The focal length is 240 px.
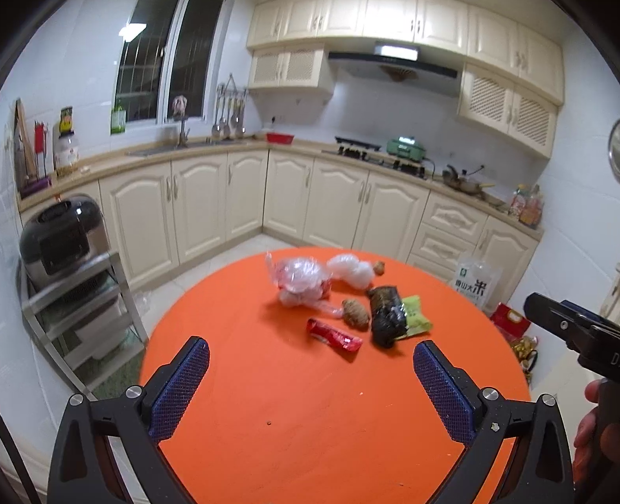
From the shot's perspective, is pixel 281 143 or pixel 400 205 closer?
pixel 400 205

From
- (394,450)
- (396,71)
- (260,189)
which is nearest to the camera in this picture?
(394,450)

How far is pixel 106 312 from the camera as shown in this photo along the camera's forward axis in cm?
60.9

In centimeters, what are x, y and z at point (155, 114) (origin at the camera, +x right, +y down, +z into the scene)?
(-120.4, -111.3, 146.5)

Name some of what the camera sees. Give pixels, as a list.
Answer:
- round orange worktop (309, 408)

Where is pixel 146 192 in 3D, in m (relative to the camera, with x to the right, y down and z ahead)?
(-0.869, -0.338, 1.106)

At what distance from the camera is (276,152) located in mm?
1838

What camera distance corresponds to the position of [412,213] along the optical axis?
4.929ft

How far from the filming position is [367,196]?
63.84 inches

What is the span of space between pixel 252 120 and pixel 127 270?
1.861 metres

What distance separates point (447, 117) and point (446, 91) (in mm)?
226

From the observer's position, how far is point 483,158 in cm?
152.6

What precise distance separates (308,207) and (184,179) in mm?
928

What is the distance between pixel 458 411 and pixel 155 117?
220.8 centimetres

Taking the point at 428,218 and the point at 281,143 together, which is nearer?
the point at 428,218

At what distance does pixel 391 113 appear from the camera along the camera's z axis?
1783mm

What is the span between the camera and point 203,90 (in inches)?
67.32

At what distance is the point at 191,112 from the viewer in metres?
1.724
